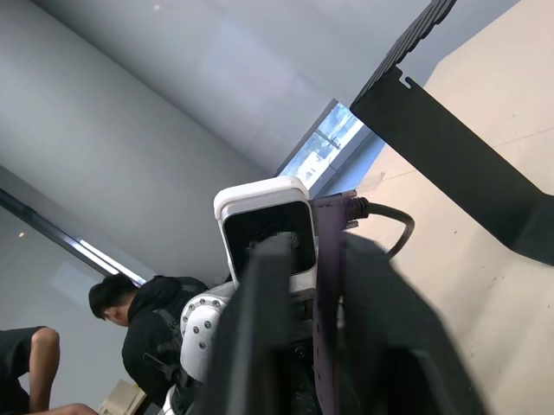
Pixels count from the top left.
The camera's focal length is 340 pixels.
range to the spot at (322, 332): 9.1 centimetres
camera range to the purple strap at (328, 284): 8.3 centimetres
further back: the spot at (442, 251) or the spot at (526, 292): The spot at (442, 251)
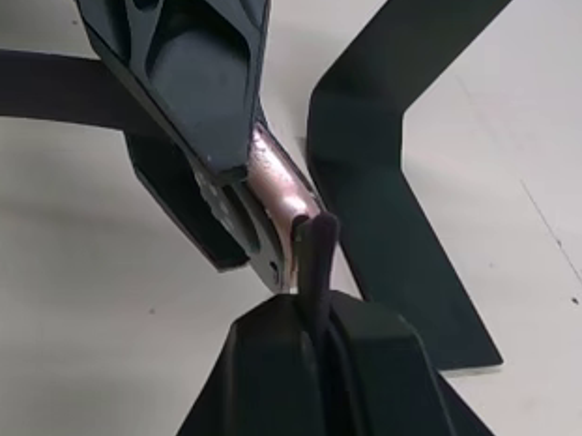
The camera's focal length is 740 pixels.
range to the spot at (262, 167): 10.0 centimetres
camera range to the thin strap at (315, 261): 8.6 centimetres
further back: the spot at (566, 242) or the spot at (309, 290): The spot at (566, 242)
